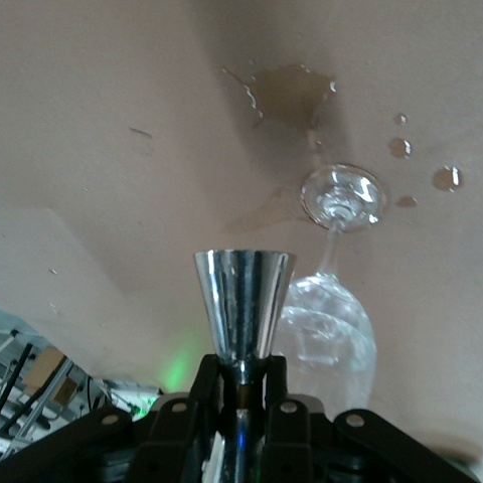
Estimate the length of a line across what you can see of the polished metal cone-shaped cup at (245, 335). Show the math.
Real span ≈ 5.0 cm
Edge pixels: (245, 251), (245, 383)
Apparent span = 383 - 251 = 132 px
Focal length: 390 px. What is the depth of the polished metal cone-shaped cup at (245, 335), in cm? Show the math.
Depth = focal length · real span / apparent span = 390 · 5.0 / 132 = 14.8 cm
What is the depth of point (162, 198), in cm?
37.9
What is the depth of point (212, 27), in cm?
24.8
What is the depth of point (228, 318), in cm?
14.3
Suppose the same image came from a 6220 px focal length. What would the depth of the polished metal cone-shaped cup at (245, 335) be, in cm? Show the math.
Depth = focal length · real span / apparent span = 6220 · 5.0 / 132 = 235.6 cm
